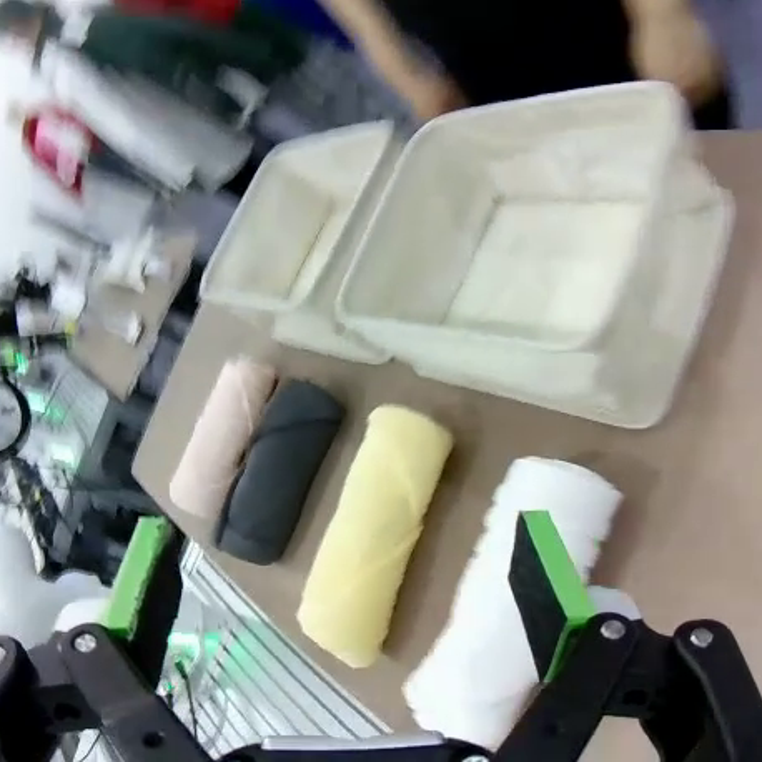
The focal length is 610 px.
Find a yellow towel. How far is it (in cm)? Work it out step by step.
Position in the image: (375, 529)
Edges: (331, 652), (413, 413)
Size in pixels = sqrt((413 - 331)**2 + (652 - 413)**2) = 253 px
True size ~ 21.7 cm
Distance from the camera = focal length * true size / size in pixels = 610 * 21.7 / 253 = 52.3 cm
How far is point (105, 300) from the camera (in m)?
2.32
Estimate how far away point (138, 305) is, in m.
1.99
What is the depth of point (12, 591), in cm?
72.3
